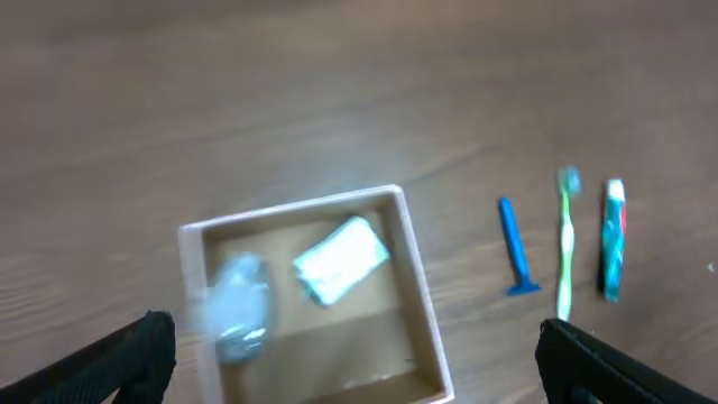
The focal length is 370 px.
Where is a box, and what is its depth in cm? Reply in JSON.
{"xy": [352, 351], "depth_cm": 39.2}
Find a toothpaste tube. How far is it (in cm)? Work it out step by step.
Pixel: (614, 209)
Opposite edges: (614, 178), (614, 301)
Size in pixels = 301 − 178 = 123 px
Physical size ≈ 15.3 cm
Depth = focal length × physical size / size in pixels = 370 × 15.3 / 123 = 46.0 cm
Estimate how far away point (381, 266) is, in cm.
41.8
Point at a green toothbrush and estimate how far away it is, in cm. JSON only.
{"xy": [569, 180], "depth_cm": 47.3}
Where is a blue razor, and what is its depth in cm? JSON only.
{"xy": [527, 286], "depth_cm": 43.1}
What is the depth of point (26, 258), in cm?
37.5
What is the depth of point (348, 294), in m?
0.406
